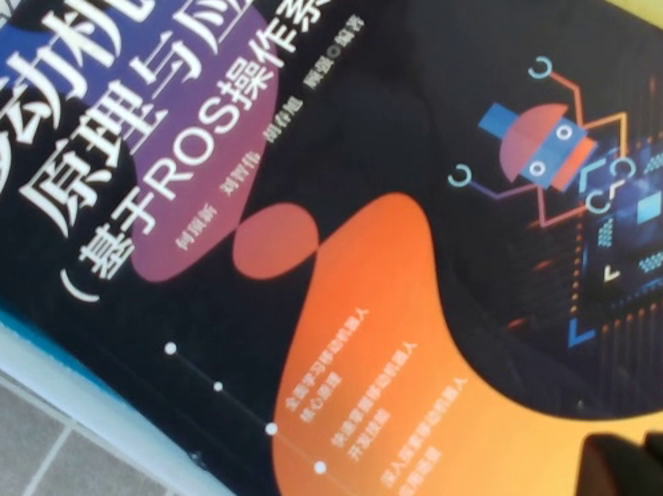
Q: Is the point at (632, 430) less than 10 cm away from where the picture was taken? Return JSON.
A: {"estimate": false}
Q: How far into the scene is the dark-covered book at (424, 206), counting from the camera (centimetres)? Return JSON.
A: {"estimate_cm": 22.8}
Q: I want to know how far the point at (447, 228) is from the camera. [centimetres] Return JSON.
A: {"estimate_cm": 22.5}
